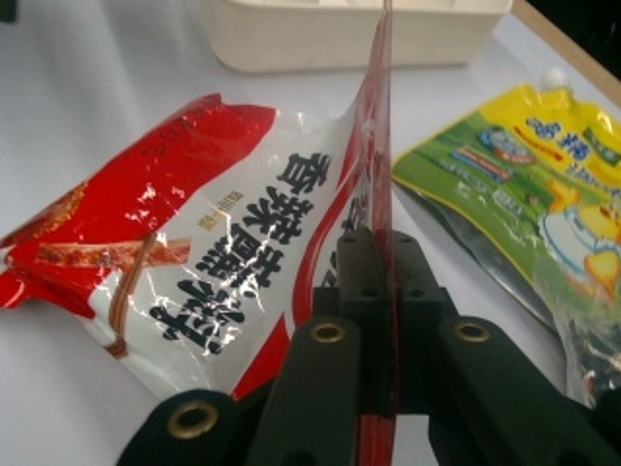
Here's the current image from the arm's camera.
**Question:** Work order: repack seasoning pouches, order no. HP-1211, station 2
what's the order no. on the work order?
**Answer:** HP-1211

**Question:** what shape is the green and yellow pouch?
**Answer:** It's a flat, roughly rectangular pouch with a small spout at the top.

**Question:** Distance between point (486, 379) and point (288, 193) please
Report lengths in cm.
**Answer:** 14 centimetres.

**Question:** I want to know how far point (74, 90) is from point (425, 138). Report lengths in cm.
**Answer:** 21 centimetres.

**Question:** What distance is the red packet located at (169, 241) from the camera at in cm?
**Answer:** 16 centimetres.

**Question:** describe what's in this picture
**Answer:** A dark gripper is holding a reddish packet edge-on over a white surface, with a red and white packet on the left, a green and yellow pouch on the right and a cream container behind.

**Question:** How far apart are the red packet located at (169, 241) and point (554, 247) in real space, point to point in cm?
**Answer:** 18 centimetres.

